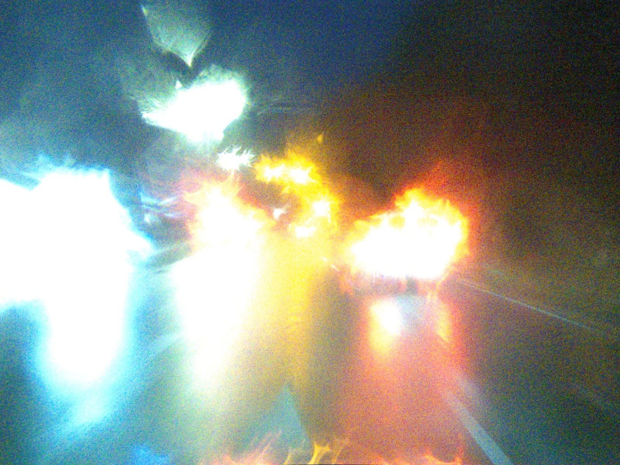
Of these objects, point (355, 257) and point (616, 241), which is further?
point (355, 257)

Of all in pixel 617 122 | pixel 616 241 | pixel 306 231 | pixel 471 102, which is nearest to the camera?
pixel 616 241

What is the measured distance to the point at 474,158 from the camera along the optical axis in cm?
3378

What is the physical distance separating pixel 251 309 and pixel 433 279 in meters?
4.84

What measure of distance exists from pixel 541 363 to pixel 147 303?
54.5 ft

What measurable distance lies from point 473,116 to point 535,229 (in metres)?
15.9

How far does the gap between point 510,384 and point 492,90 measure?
71.0ft

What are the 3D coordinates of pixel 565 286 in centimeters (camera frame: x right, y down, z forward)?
(556, 113, 1346)

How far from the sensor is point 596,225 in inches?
498

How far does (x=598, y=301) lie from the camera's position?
11546 mm

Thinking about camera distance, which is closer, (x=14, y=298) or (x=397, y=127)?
(x=14, y=298)

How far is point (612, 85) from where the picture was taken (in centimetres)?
2038

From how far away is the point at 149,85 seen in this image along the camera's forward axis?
69.7 feet

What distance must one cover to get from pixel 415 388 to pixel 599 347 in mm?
3370

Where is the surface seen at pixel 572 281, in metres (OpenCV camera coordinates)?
(5.57, 0.98, 13.13)

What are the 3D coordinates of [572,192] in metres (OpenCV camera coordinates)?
(8.10, -1.18, 19.07)

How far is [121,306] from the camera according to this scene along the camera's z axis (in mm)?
21387

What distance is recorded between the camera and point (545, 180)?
22977 millimetres

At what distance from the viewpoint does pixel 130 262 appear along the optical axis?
851 inches

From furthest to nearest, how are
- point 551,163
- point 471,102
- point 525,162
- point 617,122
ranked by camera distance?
point 525,162
point 471,102
point 551,163
point 617,122

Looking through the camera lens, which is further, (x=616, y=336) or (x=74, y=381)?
(x=616, y=336)

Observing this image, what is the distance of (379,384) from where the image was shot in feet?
20.4

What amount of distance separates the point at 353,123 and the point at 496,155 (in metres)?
33.7
